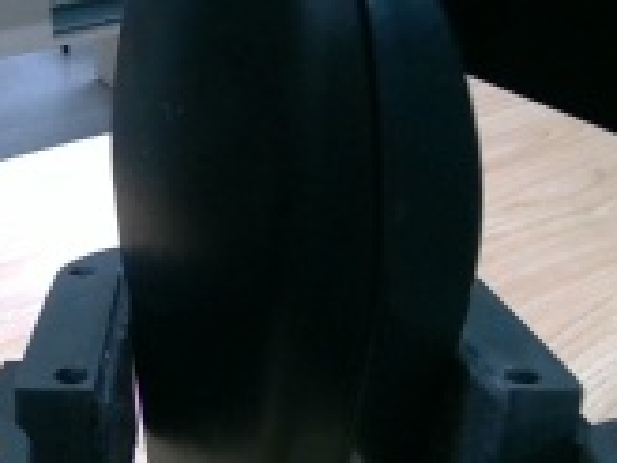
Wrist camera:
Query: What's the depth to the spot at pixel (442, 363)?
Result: ~3.3 inches
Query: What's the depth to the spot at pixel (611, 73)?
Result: ~56.8 inches
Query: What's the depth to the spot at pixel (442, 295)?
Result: ~3.1 inches
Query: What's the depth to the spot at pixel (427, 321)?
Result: ~3.1 inches
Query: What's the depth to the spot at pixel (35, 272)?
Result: ~17.7 inches
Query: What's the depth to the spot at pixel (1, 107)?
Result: ~78.8 inches
